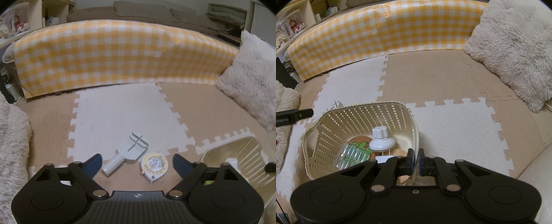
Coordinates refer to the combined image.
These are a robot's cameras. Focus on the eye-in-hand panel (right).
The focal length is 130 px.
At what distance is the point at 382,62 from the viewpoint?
1.426ft

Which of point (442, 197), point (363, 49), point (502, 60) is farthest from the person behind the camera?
point (363, 49)

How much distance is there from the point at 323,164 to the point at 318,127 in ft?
0.230

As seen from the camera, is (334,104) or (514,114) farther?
(334,104)

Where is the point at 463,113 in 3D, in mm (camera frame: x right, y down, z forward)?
(106, -14, 283)

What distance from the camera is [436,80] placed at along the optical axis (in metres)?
0.349

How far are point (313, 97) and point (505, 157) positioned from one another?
2.127 feet

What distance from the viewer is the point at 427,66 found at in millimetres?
393

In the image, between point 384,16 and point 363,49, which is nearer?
point 384,16

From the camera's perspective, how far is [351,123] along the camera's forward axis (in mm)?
225

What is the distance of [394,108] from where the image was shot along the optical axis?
0.193 metres

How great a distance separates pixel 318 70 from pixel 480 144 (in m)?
0.699

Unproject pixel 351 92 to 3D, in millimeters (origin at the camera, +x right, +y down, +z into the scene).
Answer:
(-209, -88, 365)

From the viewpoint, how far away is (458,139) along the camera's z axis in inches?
9.83

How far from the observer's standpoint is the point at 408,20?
33.2 centimetres

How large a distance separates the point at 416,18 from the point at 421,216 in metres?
0.471

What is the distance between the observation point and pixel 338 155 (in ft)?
0.759
